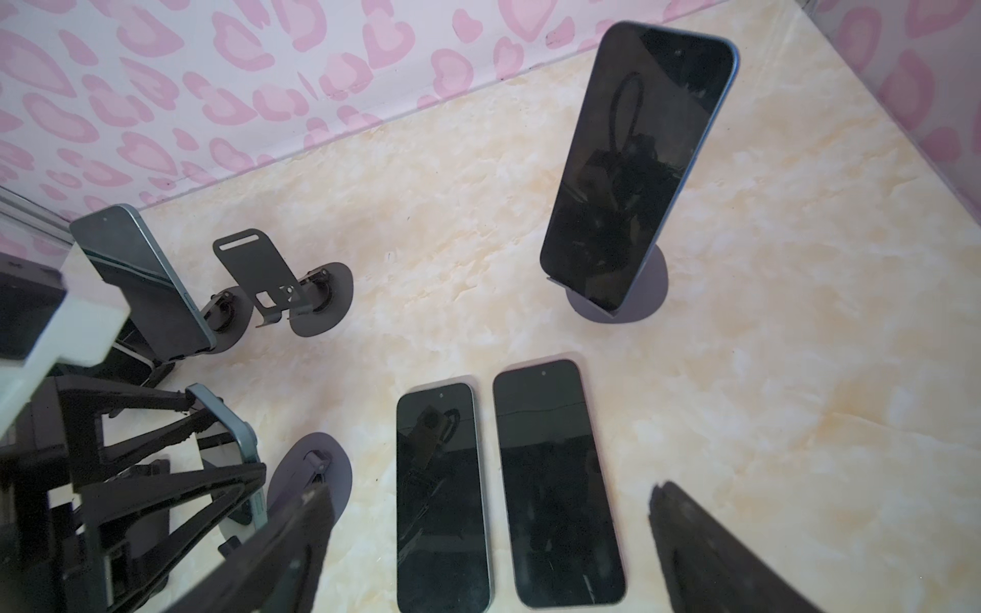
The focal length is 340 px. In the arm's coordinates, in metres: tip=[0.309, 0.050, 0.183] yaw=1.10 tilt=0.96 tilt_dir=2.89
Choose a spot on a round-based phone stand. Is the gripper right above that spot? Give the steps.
Round-based phone stand: pixel (328, 282)
Spot straight below the gripper: (558, 494)
Gap right in the image ≈ -0.236 m
Gap up in the image ≈ 0.202 m
Image right, in the arm's axes = (cos(yaw), sin(yaw)) = (cos(1.10), sin(1.10)) = (0.454, 0.891)
Image up, in the arm's axes = (-sin(yaw), cos(yaw)) = (-0.891, 0.454)
Move = gap right · image right + gap up · image up = -0.236 · (0.454, 0.891) + 0.202 · (-0.891, 0.454) = (-0.287, -0.119) m
New position = tip + move = (0.309, 0.050) + (-0.287, -0.119) = (0.022, -0.069) m
Distance to move = √((-0.287)² + (-0.119)²) = 0.311 m
Lined up (within 0.02 m)? 0.311 ≥ 0.02, so no
